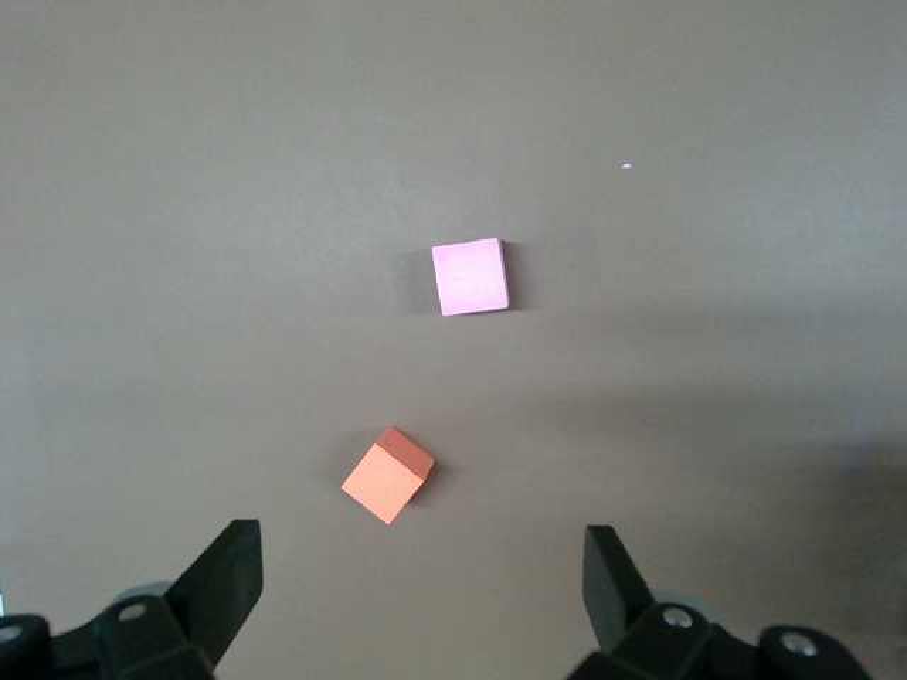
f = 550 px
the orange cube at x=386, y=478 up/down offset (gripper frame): Down 9.6 centimetres.
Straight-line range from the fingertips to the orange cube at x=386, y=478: 37.3 centimetres.
